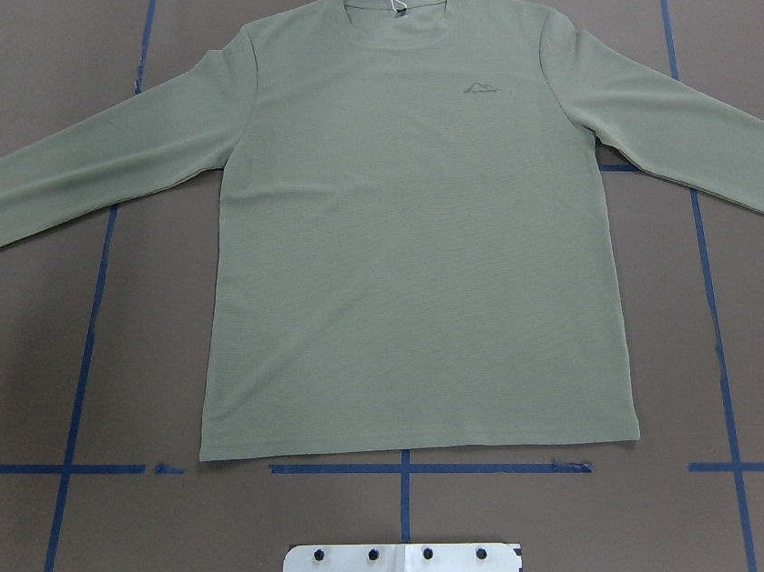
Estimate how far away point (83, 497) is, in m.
0.739
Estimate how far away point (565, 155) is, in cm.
90.3
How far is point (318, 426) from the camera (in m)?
0.767
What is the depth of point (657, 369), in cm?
80.1
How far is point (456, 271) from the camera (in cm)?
84.5
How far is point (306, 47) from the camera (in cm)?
96.9
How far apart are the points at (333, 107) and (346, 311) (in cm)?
30.8
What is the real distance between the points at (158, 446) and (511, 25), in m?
0.769
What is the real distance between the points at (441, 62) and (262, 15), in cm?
28.9
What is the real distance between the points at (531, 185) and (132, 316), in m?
0.558
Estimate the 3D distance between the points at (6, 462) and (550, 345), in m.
0.670
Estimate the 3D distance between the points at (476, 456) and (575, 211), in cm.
35.2
